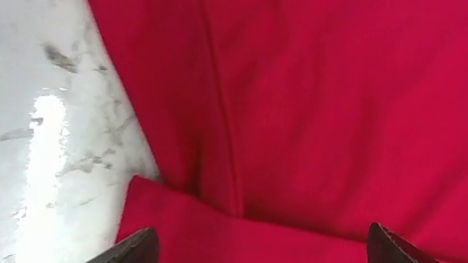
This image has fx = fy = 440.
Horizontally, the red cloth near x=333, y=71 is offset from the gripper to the right.
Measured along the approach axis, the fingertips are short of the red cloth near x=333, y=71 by 11 cm.
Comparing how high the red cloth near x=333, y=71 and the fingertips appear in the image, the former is higher.
